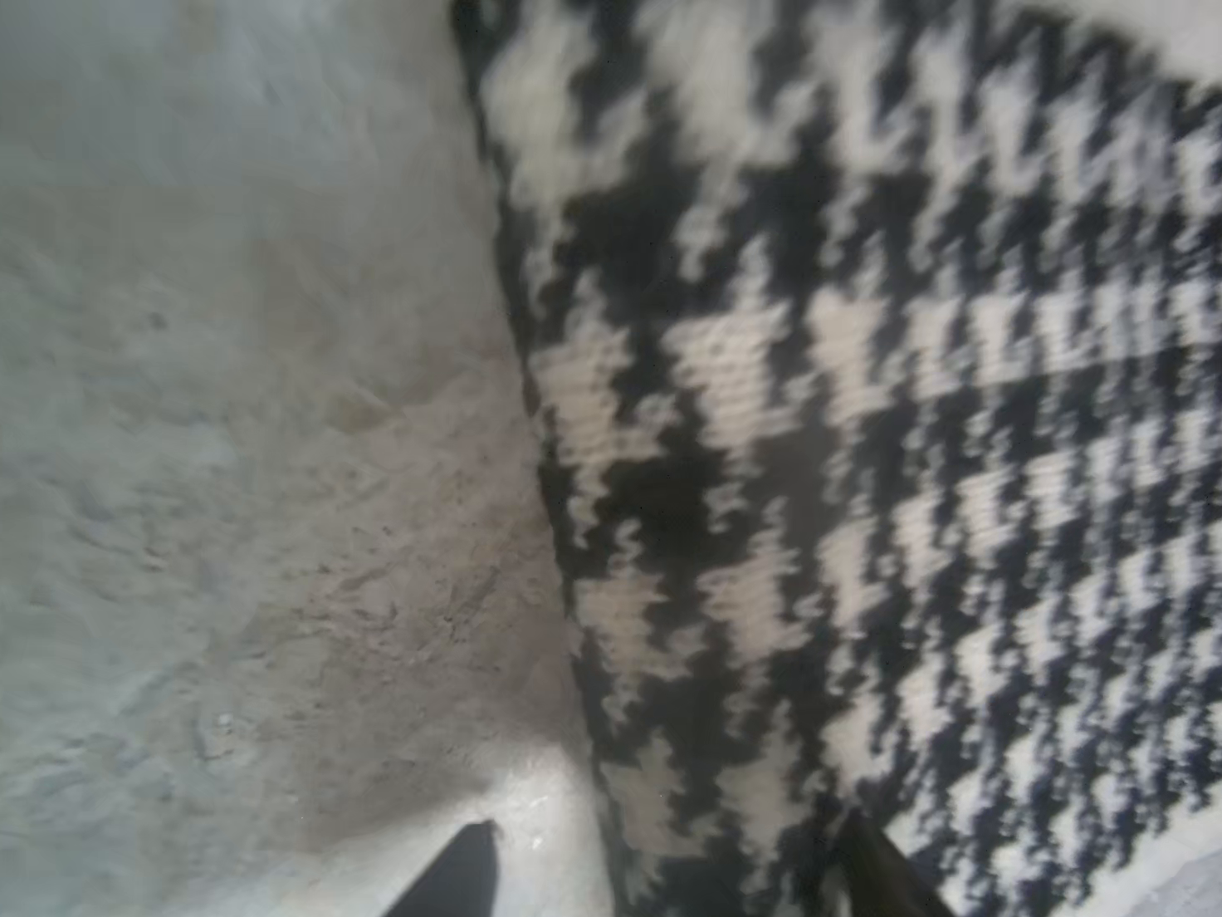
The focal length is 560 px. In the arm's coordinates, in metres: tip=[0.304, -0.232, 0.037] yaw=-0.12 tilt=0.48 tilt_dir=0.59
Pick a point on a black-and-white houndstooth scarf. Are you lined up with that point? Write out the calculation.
Black-and-white houndstooth scarf: at (1005, 340)
Going straight down, the gripper lands at: (675, 831)
Error right in the image ≈ 0.057 m
Error up in the image ≈ 0.077 m
Image right, in the arm's axes = (cos(yaw), sin(yaw)) = (cos(-0.12), sin(-0.12)) = (0.993, -0.120)
Image up, in the arm's axes = (-sin(yaw), cos(yaw)) = (0.120, 0.993)
Move = error right × image right + error up × image up = 0.057 × (0.993, -0.120) + 0.077 × (0.120, 0.993) = (0.066, 0.070) m
Goal = tip + move = (0.304, -0.232) + (0.066, 0.070) = (0.370, -0.162) m
Distance to move = √(0.066² + 0.070²) = 0.096 m
Lined up (within 0.02 m)? 0.096 ≥ 0.02, so no
